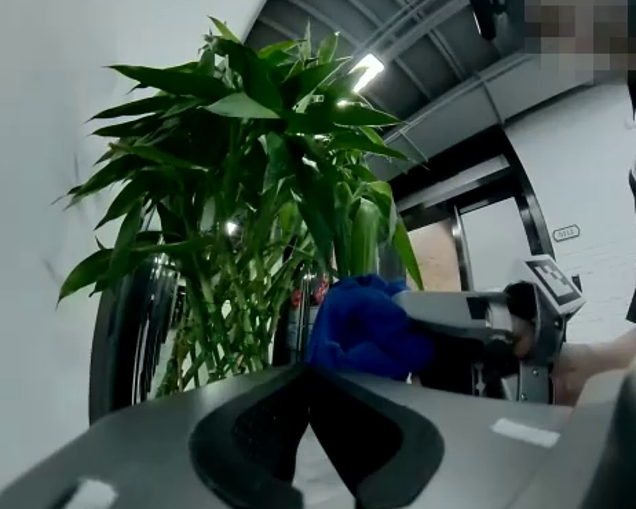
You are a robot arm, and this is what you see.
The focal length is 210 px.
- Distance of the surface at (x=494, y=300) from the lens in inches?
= 5.4
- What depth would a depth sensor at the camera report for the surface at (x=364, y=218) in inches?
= 10.9
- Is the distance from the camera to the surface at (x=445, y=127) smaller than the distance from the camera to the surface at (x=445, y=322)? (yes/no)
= No
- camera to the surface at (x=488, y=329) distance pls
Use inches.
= 5.0
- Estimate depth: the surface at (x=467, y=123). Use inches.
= 68.2
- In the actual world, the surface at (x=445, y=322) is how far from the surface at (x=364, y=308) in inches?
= 2.5
